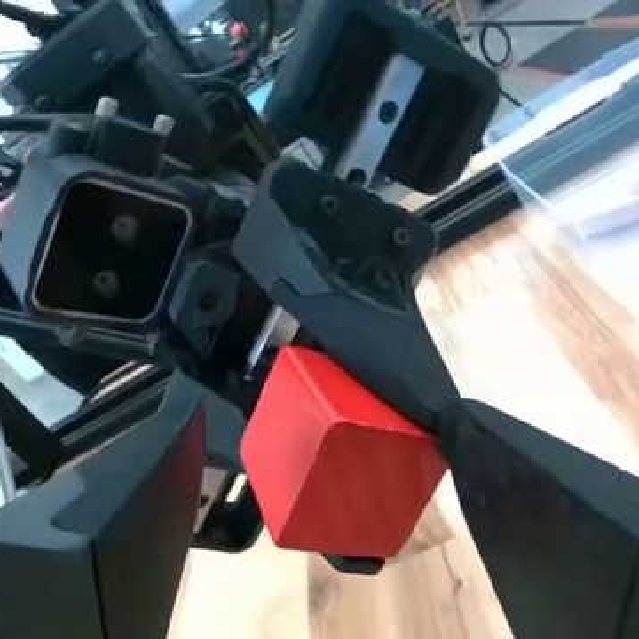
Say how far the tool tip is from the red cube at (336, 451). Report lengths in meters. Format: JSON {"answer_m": 0.007}
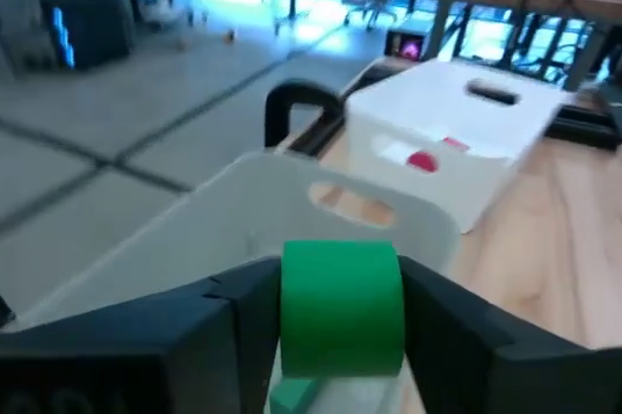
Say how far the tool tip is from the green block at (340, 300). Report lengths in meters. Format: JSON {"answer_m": 0.020}
